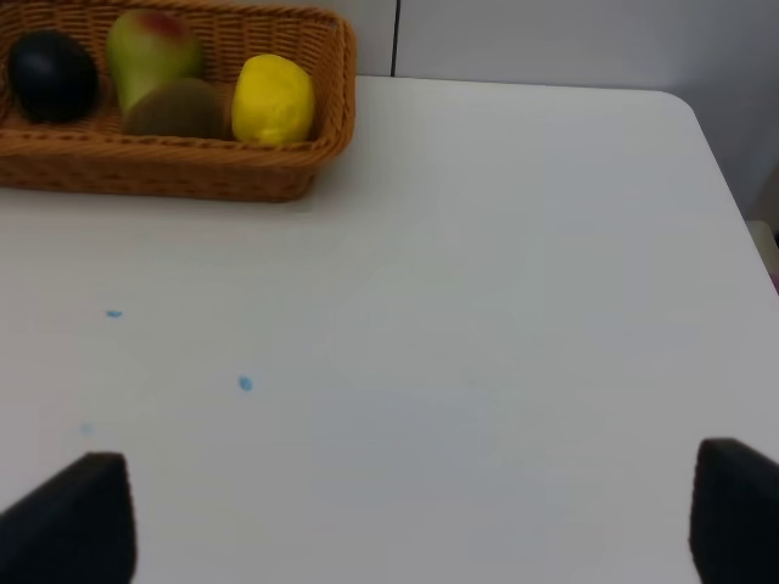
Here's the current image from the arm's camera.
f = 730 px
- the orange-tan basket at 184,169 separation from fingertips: 42.5 centimeters
